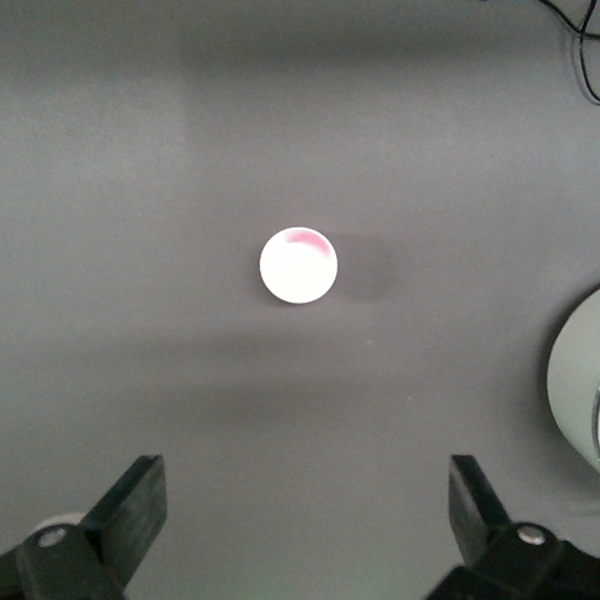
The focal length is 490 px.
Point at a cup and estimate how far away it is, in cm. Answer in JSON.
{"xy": [296, 266], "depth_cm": 55.6}
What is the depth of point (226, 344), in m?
0.586
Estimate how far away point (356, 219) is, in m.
0.552
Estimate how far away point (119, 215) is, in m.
0.561
